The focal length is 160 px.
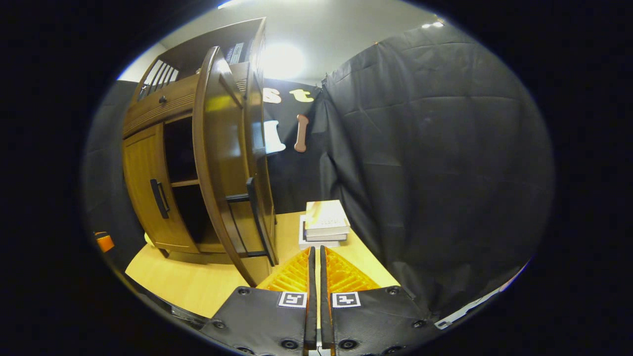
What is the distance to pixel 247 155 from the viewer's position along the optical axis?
342mm

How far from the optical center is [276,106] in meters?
1.10

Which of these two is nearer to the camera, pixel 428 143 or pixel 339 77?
pixel 428 143

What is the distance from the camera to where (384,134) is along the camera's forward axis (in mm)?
808

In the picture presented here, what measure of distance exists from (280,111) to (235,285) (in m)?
1.22

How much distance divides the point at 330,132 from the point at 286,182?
2.317ft

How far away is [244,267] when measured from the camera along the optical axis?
0.14 m

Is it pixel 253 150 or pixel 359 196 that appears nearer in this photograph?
pixel 253 150

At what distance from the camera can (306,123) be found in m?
1.17

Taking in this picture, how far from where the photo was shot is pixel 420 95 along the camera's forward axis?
524 millimetres

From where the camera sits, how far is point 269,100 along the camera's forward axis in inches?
42.78

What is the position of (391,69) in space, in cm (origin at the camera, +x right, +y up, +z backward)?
(43.0, 73.8, -62.3)

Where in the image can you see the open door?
[217, 162]

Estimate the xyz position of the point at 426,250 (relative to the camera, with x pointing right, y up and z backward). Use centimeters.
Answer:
(55.5, -39.8, -59.4)

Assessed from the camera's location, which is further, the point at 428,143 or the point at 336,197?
the point at 336,197

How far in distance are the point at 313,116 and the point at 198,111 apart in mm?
1394

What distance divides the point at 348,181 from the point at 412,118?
694 millimetres

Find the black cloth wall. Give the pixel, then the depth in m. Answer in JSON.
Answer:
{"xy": [435, 162], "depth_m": 0.547}

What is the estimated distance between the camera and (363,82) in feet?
2.86
